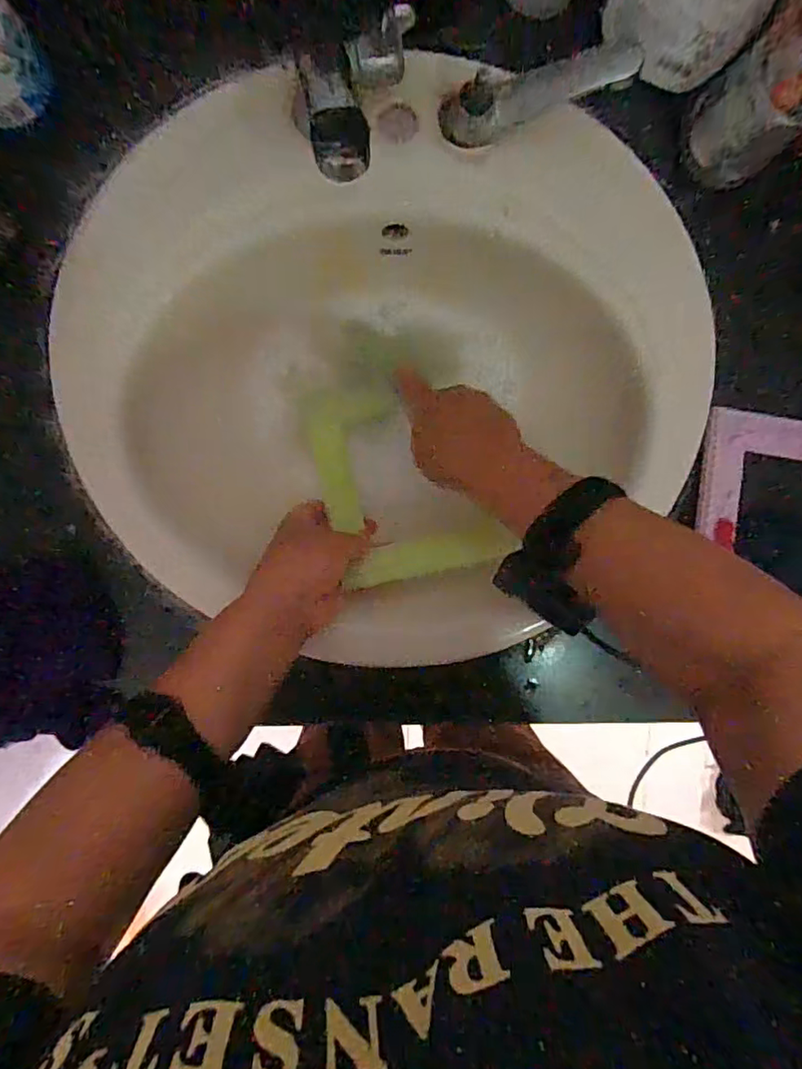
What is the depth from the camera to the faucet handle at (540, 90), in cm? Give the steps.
Edge pixels: (443, 137), (636, 46)
Actual span across the line of sight ≈ 14.5 cm
Apparent span = sqrt((636 - 443)^2 + (137 - 46)^2) = 213 px
Focal length ≈ 560 px
Depth = focal length * actual span / apparent span = 560 * 14.5 / 213 = 38.1 cm
